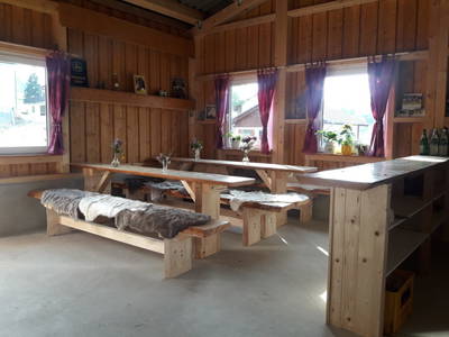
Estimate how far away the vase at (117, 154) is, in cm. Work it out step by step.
Opposite edges: (118, 138), (116, 166)
Real size ~ 33.9 cm
Size in pixels = sqrt((118 - 116)**2 + (166 - 138)**2) = 28 px
Focal length ~ 360 px
Distance = focal length * real size / size in pixels = 360 * 33.9 / 28 = 435.9 cm
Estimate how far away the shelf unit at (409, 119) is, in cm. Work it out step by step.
Opposite edges: (393, 119), (424, 119)
Real size ~ 36.6 cm
Size in pixels = 424 - 393 = 31 px
Distance = focal length * real size / size in pixels = 360 * 36.6 / 31 = 425.0 cm
